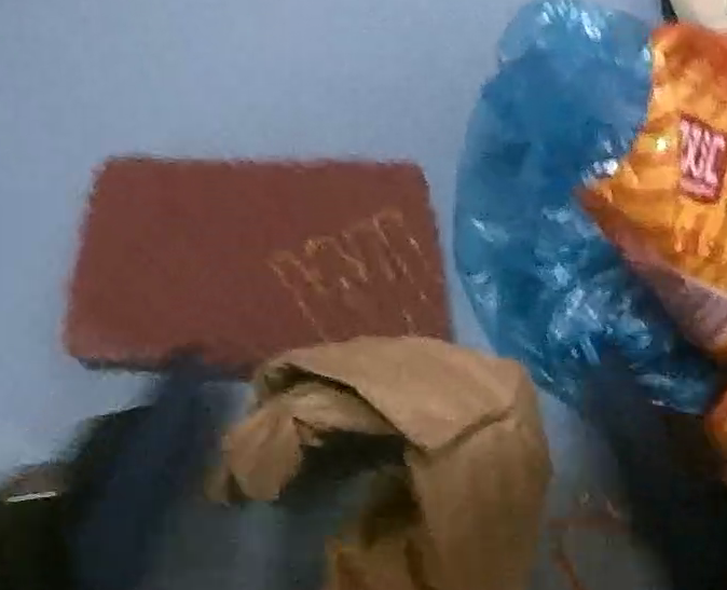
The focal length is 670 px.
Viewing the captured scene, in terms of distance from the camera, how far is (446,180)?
18.4 centimetres

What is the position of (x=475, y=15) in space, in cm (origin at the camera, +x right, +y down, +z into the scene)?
(4.2, -10.4, 23.1)

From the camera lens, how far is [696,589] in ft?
0.231

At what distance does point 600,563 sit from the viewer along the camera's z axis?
0.129 m

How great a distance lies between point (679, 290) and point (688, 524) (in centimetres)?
5.4

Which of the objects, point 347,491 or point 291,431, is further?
point 347,491

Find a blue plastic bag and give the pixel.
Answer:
(535,200)

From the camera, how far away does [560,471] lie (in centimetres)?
14.1

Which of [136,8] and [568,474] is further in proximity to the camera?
[136,8]

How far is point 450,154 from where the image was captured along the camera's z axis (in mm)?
190

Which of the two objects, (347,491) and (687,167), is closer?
(687,167)

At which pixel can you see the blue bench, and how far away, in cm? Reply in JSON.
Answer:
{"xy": [233, 27], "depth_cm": 21.4}

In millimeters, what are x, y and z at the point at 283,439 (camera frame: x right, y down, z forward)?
(-13, 24, 106)

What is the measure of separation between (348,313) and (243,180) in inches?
1.75

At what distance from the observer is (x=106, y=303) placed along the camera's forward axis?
14.1cm

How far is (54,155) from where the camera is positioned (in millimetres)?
175

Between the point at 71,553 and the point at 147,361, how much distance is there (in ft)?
0.230

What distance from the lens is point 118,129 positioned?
0.601 feet

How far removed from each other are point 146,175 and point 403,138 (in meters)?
0.076
